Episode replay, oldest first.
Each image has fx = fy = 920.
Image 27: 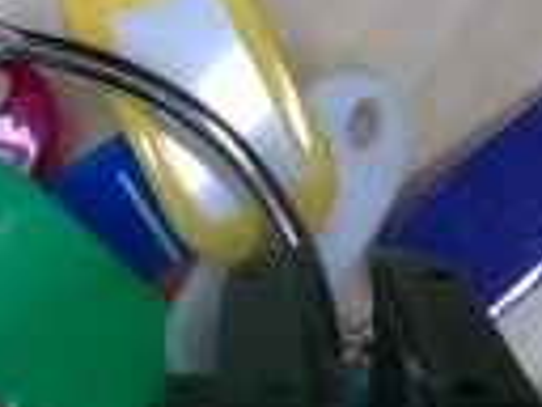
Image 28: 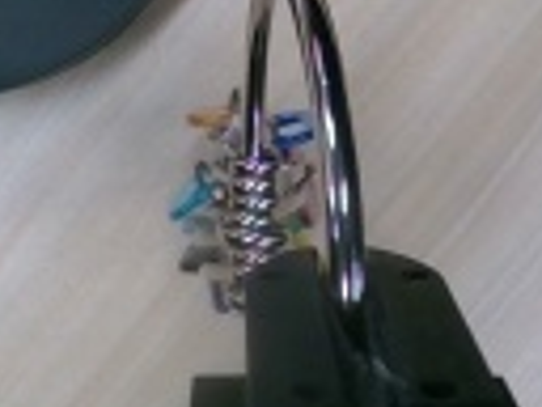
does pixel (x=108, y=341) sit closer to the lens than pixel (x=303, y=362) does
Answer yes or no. No
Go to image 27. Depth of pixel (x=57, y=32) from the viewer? 12.0 cm
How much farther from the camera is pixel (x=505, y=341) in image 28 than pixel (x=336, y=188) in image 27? 19.6 cm
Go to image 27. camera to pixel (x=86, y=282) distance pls 10.6 cm
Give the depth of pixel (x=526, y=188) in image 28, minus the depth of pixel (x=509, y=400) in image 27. 22.1 cm
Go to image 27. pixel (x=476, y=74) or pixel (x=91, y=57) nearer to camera Pixel (x=91, y=57)
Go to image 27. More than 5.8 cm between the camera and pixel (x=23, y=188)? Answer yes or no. Yes
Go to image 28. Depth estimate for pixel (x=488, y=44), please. 29.0 cm
